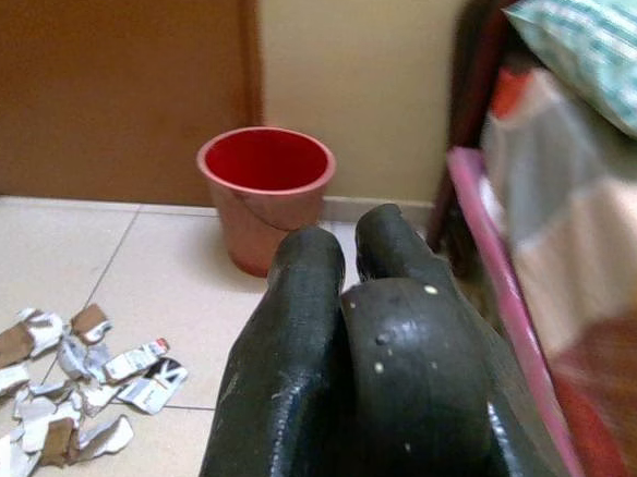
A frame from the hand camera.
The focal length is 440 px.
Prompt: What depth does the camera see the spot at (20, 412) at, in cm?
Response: Roughly 84.1 cm from the viewpoint.

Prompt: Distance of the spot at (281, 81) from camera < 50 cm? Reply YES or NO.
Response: NO

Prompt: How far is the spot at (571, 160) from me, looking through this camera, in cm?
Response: It's 57.0 cm away.

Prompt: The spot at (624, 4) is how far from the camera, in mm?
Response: I'd estimate 570 mm.

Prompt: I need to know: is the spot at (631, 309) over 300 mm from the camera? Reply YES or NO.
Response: YES

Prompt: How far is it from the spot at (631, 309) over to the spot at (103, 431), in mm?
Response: About 832 mm apart.

